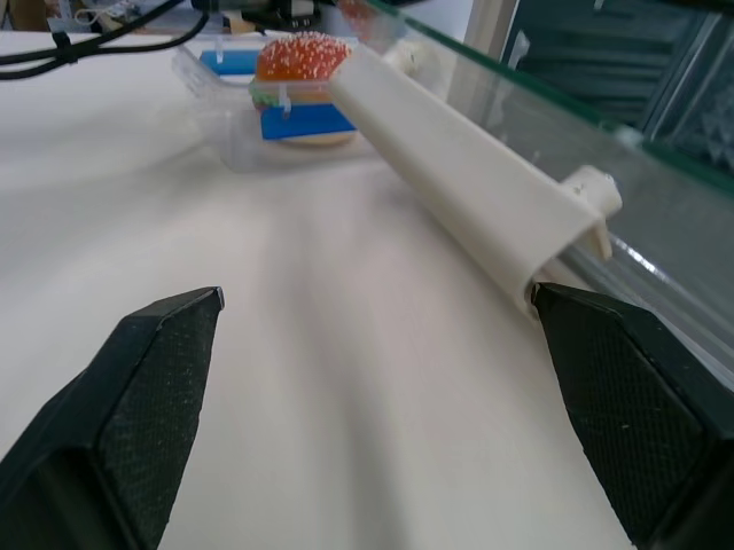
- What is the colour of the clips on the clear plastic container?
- The clips on the container are blue.
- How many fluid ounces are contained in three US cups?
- Three US cups contain 24 US fluid ounces.
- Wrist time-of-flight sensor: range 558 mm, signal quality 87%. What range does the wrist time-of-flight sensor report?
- The wrist time-of-flight sensor reports a range of 558 mm.
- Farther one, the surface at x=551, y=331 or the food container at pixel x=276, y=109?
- The food container at pixel x=276, y=109
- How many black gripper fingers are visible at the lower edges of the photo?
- Two black gripper fingers are visible.
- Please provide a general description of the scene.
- The view looks across a white surface, with two dark, textured gripper fingers in the foreground. A long white object rests beside a glass panel on the right, and a clear plastic container with what appears to be a toy hamburger sits further back. Dark cables cross the upper left.
